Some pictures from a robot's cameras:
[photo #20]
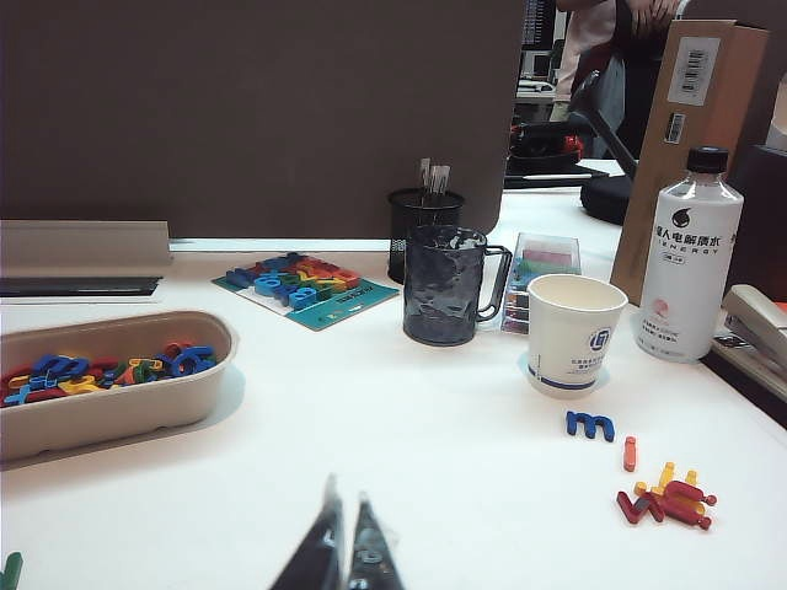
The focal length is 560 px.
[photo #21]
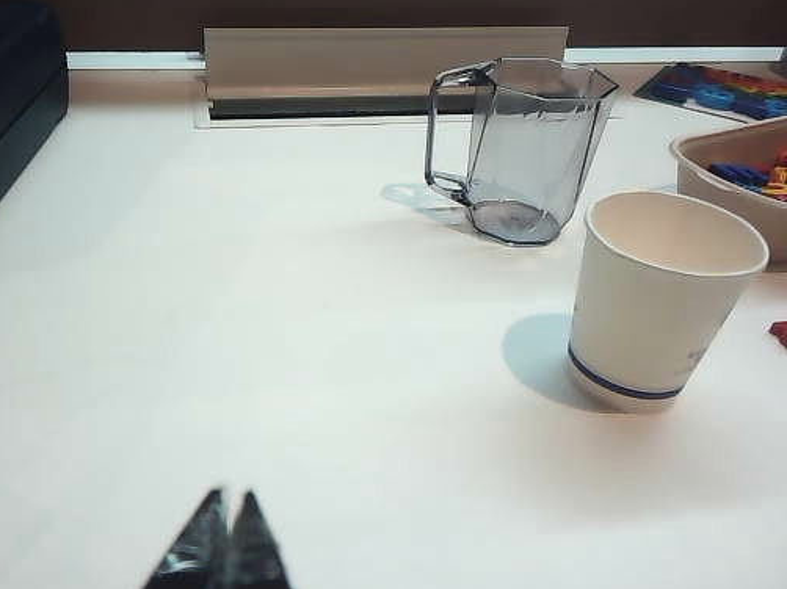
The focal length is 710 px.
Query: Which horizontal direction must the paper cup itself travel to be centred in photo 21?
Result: Left.
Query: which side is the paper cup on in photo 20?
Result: Right.
